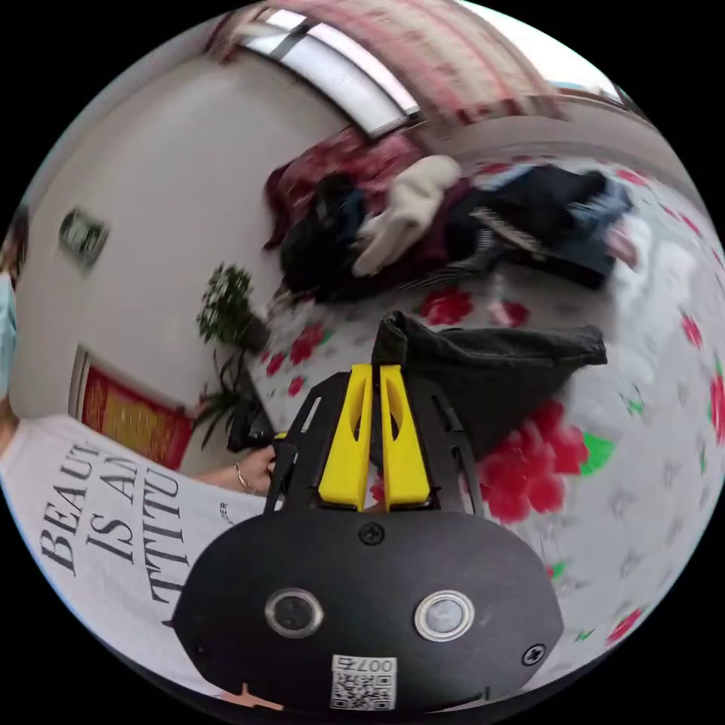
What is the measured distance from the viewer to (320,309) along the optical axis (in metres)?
0.859

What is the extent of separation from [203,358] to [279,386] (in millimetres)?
849

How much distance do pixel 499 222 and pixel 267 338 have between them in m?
1.060

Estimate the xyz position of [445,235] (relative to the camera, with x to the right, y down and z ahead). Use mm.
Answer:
(191, -313, 415)

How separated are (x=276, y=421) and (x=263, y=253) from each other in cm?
113.0

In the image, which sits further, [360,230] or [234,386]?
[234,386]

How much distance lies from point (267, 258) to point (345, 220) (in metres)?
1.006

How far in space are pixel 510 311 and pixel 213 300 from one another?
120.0 centimetres

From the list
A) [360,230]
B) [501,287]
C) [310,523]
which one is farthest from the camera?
[360,230]

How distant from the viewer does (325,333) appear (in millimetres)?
737

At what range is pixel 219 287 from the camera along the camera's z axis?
0.857 m

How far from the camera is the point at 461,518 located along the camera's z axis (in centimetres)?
4.5

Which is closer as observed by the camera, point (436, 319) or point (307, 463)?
point (307, 463)

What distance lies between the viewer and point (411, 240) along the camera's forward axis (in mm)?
419

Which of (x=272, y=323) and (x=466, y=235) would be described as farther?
(x=272, y=323)

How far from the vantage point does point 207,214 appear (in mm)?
881

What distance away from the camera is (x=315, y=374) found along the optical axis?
65.0 centimetres

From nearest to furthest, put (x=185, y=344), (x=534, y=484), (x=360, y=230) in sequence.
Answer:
(x=534, y=484)
(x=360, y=230)
(x=185, y=344)

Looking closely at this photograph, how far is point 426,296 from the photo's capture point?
52.8cm

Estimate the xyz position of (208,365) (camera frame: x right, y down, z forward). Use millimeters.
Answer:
(-1033, -24, 1189)

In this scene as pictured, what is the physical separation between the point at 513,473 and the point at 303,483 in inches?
12.45

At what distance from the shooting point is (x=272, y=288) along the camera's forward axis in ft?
4.221

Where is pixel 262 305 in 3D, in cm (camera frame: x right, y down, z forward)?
(-68.2, -42.9, 128.8)
